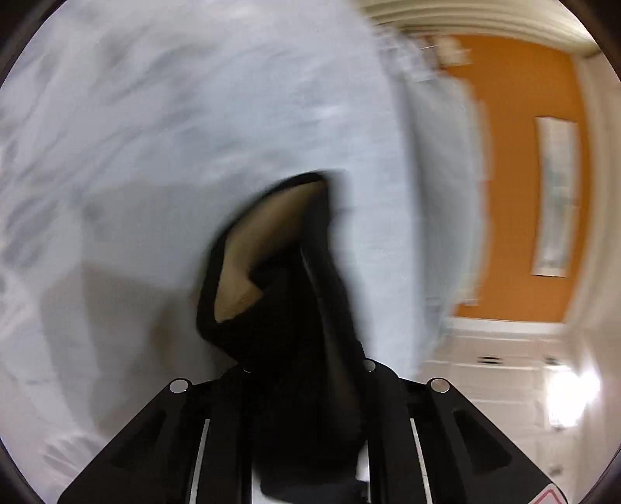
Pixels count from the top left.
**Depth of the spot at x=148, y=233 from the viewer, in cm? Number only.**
9.0

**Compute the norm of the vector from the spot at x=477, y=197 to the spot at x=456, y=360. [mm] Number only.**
1851

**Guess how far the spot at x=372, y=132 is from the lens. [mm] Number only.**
350

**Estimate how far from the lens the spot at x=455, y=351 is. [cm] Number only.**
200.0

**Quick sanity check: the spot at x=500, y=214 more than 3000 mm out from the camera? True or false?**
false

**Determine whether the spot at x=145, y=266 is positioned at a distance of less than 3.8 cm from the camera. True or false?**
false

